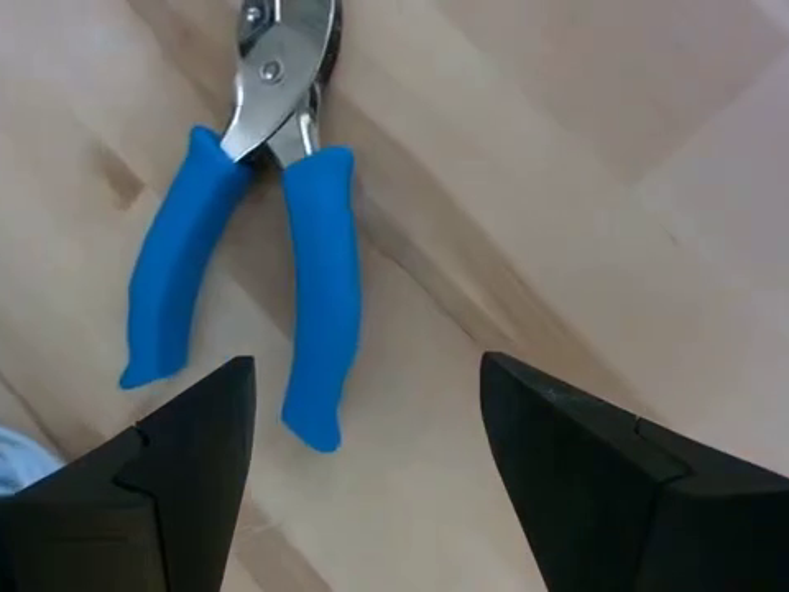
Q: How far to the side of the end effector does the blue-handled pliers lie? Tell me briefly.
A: Around 2.0cm left.
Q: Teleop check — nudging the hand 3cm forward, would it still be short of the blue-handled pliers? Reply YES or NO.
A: YES
